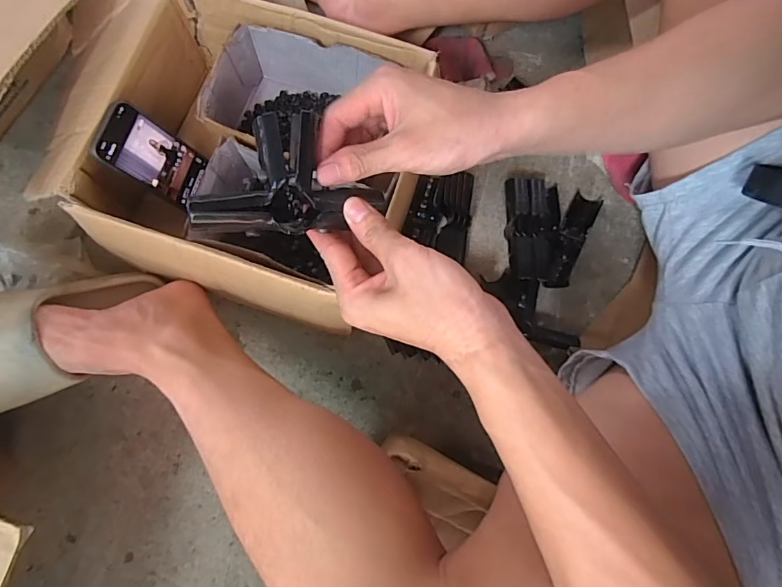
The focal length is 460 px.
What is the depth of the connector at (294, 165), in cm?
30.8
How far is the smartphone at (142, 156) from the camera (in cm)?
51.7
